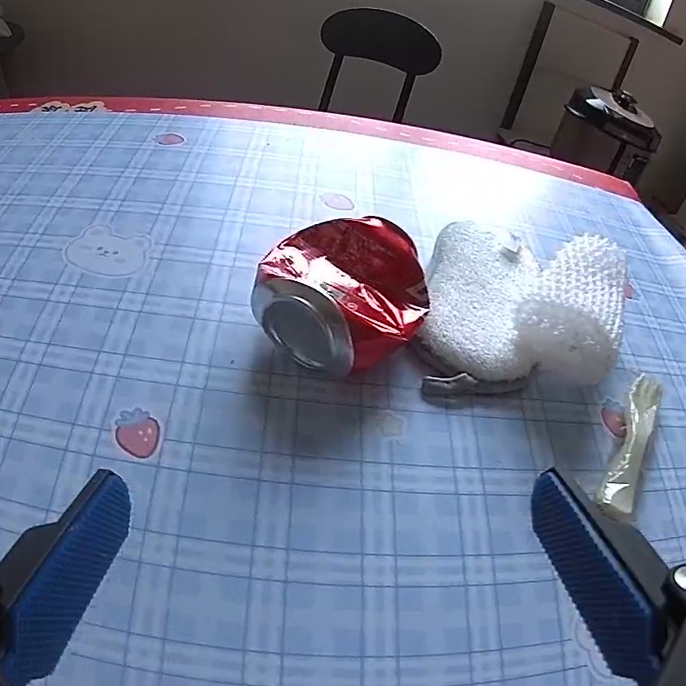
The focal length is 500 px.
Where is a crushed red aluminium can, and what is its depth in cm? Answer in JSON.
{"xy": [338, 260], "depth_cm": 31.1}
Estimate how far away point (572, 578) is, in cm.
8.5
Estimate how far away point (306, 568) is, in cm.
21.4
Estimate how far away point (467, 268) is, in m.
0.342
